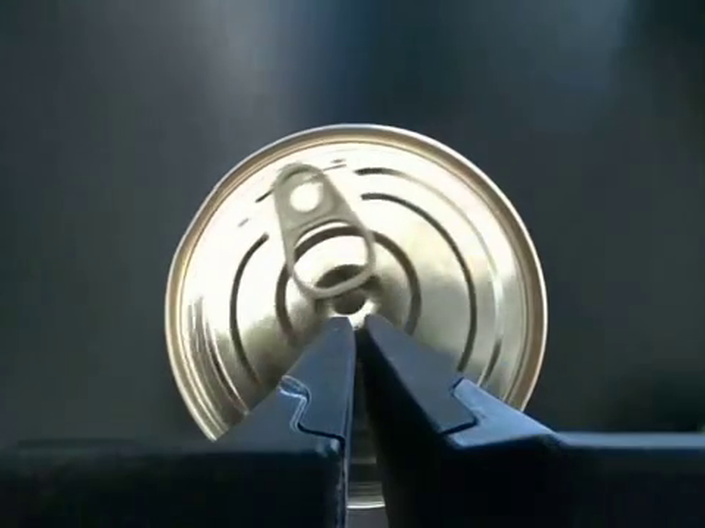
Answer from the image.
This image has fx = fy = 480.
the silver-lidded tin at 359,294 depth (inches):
4.4
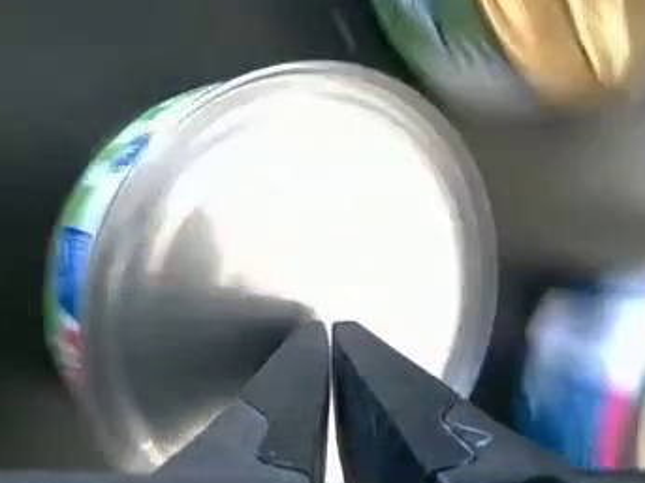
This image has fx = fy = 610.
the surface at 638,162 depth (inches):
8.8
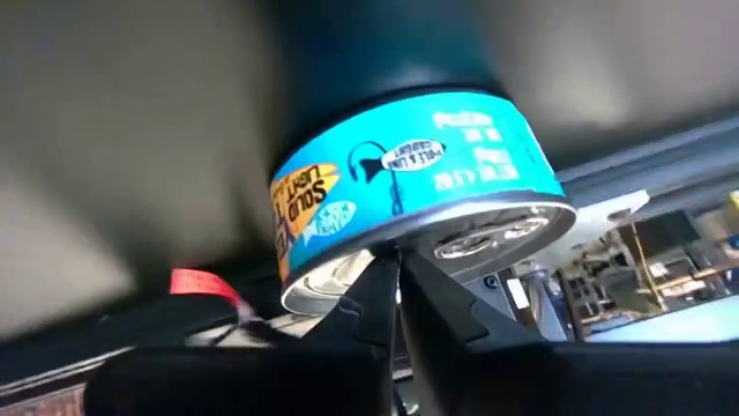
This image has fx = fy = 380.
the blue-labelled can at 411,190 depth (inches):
3.4
